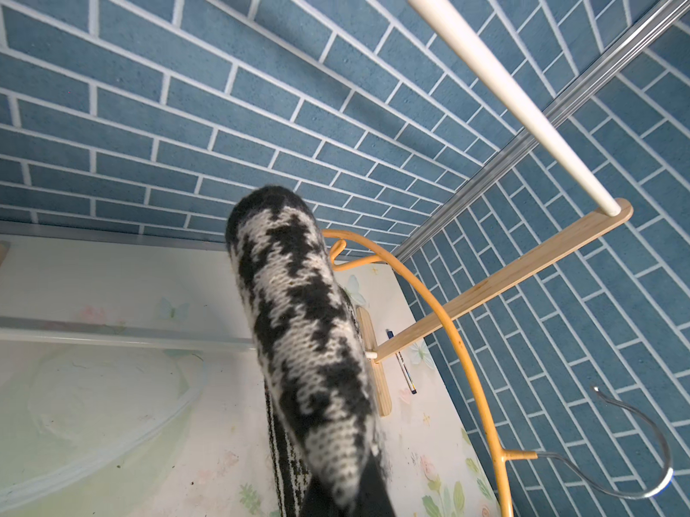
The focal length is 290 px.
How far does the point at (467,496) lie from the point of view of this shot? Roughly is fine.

57 cm.

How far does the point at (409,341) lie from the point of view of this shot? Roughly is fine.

54 cm.

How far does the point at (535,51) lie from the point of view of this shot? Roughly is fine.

47 cm.

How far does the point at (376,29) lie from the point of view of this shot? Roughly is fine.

36 cm.

